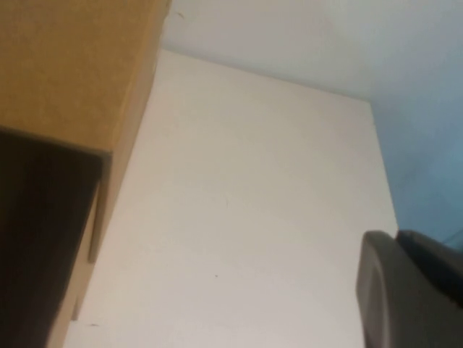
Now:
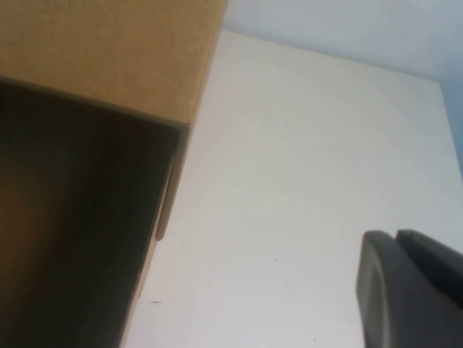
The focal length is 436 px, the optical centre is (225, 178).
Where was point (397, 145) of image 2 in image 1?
[331, 162]
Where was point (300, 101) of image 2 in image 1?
[240, 120]
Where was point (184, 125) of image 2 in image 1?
[106, 153]
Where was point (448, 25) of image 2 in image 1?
[376, 50]
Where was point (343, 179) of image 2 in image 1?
[281, 196]
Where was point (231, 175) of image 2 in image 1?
[172, 194]
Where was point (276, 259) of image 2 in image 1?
[216, 276]
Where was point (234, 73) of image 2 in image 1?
[176, 93]
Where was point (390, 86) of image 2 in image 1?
[324, 107]
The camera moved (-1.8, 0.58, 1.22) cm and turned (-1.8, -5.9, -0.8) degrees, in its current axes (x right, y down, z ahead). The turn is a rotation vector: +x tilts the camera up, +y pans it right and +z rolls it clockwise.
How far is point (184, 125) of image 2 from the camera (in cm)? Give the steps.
Match in image 1: (106, 153)
Lens distortion: small
Without the rotation = (106, 153) rotated by (1.8, 5.9, 0.8) degrees = (153, 139)
Parallax in x = 153 - 184 = -31 px
Pixels from centre = 153 - 225 = -72 px
Depth = (focal length * move right - pixels from centre * move ahead) / parallax = (436 * (-1.8) - (-72) * 1.22) / (-31) = (-784.8 - (-87.84)) / (-31) = -696.96 / (-31) = 22.5 cm
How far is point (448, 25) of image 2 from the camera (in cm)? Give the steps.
Match in image 1: (376, 50)
Lens distortion: small
Without the rotation = (376, 50) rotated by (1.8, 5.9, 0.8) degrees = (432, 32)
Parallax in x = 432 - 448 = -16 px
Pixels from centre = 432 - 225 = 207 px
Depth = (focal length * move right - pixels from centre * move ahead) / parallax = (436 * (-1.8) - 207 * 1.22) / (-16) = (-784.8 - 252.54) / (-16) = -1037.34 / (-16) = 64.8 cm
